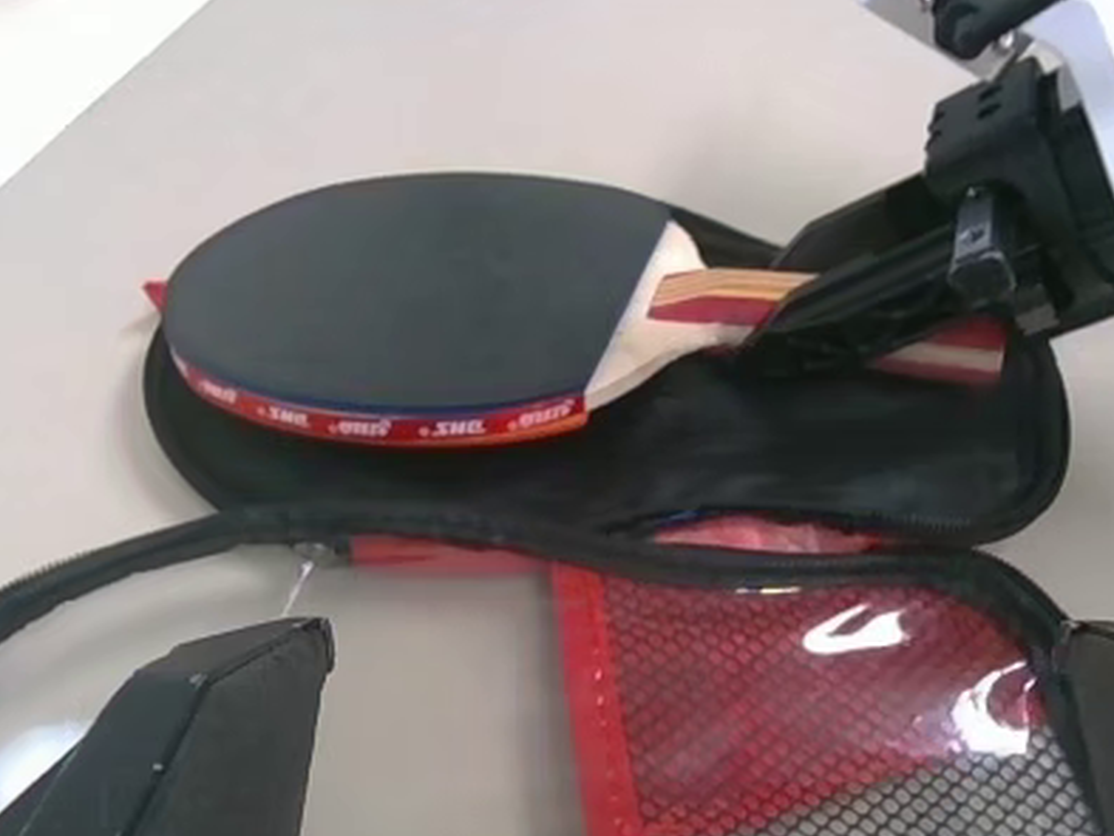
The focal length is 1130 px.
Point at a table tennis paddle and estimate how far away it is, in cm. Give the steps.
Pixel: (429, 307)
Edges: (162, 310), (769, 310)
Size in the image = 769 - 162 = 607 px
True size ~ 16.8 cm
Depth = focal length * true size / size in the image = 1130 * 16.8 / 607 = 31.3 cm
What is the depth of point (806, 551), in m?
0.26
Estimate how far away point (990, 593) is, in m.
0.26
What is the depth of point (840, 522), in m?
0.27
